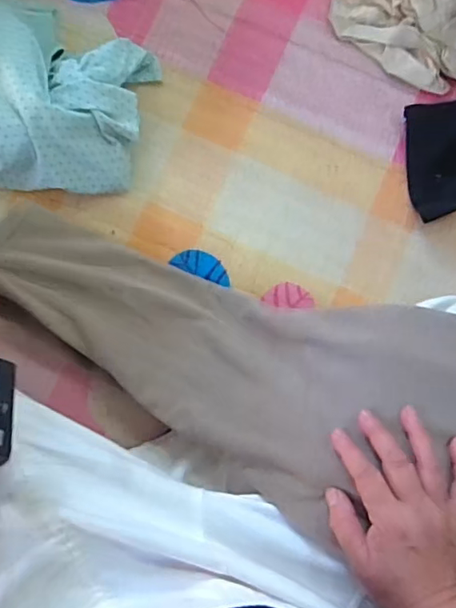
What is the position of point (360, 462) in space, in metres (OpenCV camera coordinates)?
(0.098, 0.118, 0.413)

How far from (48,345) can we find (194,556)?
27.5cm

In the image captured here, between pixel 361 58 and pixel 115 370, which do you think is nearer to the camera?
pixel 115 370

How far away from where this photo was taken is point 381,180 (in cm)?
62.9

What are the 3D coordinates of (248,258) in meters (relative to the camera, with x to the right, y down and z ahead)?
(0.022, -0.051, 0.604)

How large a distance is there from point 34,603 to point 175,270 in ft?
1.05

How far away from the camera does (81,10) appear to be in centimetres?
61.7

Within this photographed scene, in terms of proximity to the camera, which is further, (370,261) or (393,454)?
(370,261)

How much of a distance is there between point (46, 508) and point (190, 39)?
523mm

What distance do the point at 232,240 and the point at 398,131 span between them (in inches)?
9.09

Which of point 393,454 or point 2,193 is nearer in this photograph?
point 393,454

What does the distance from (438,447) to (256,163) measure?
1.178 feet

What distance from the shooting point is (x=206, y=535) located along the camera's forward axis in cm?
43.9

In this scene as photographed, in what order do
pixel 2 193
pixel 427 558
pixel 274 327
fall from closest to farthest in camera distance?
1. pixel 427 558
2. pixel 274 327
3. pixel 2 193

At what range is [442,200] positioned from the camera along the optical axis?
61.4cm

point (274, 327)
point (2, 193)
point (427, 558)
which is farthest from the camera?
point (2, 193)

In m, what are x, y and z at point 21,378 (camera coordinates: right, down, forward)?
(-0.216, 0.077, 0.558)

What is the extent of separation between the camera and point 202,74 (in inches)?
24.54

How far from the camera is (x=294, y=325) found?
1.648 feet

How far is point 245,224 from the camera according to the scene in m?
0.61

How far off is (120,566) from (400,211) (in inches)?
18.21

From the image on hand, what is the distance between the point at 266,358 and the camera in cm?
50.2

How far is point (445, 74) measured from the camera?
2.111ft
